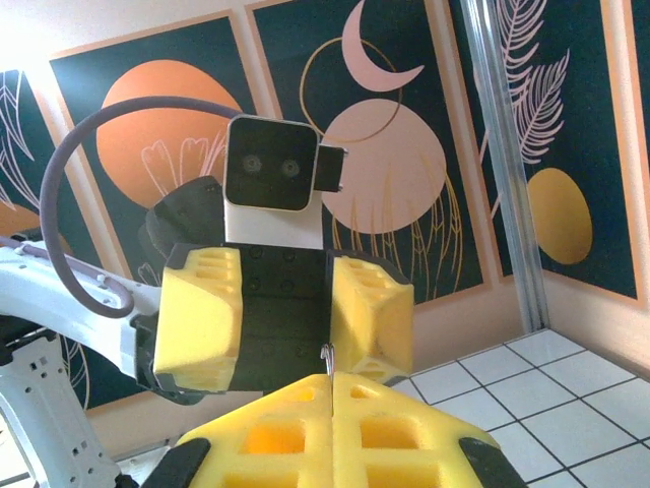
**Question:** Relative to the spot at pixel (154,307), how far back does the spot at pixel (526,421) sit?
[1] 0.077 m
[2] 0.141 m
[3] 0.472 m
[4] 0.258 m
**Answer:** [4]

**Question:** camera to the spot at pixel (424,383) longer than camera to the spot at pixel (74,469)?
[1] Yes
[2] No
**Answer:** [1]

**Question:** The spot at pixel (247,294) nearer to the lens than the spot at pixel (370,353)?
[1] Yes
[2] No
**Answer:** [2]

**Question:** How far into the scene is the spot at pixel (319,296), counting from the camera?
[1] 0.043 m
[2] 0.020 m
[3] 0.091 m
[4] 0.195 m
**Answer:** [4]

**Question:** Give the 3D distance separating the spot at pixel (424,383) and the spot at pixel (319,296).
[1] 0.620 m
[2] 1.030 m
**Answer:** [1]

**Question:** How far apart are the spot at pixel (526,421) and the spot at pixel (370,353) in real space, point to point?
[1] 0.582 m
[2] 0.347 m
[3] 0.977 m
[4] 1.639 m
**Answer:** [1]

